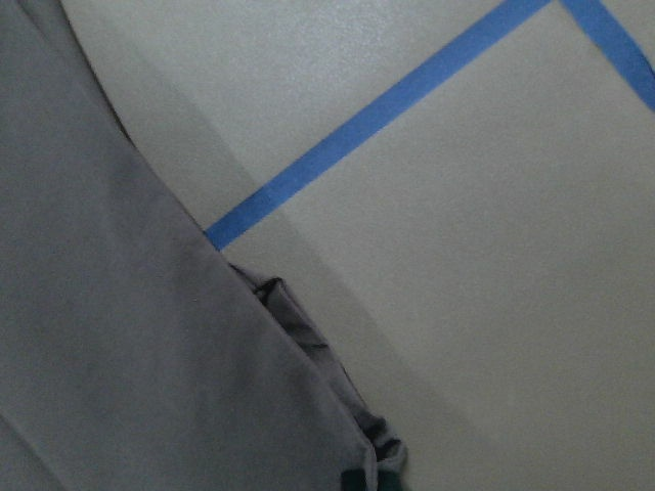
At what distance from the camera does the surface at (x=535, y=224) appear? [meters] About 0.160 m.
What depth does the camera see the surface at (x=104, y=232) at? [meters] About 0.188 m.
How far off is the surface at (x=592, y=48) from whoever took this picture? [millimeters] About 159 mm.
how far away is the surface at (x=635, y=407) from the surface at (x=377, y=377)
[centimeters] About 8.3 cm.
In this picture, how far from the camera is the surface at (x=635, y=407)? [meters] About 0.151 m.
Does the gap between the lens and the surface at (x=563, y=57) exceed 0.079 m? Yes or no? Yes.
